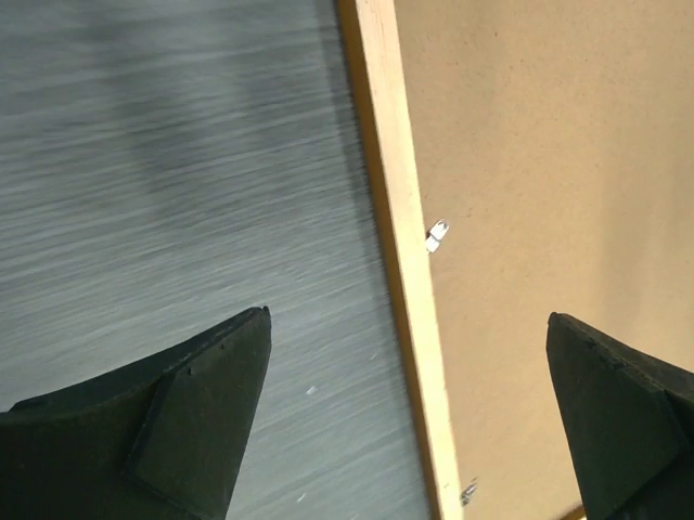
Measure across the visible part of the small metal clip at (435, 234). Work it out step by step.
True span ≈ 1.8 cm
Endpoints: (427, 250), (444, 220)
Span in pixels = √((444 − 427)² + (250 − 220)²) = 34 px
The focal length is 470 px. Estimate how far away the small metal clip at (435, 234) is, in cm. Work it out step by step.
Distance = focal length × true span ÷ span in pixels = 470 × 1.8 ÷ 34 = 24.9 cm
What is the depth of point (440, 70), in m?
0.205
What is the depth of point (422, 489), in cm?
31.3
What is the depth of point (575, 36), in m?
0.230
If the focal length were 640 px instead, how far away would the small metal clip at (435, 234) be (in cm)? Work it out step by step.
Distance = focal length × true span ÷ span in pixels = 640 × 1.8 ÷ 34 = 33.9 cm
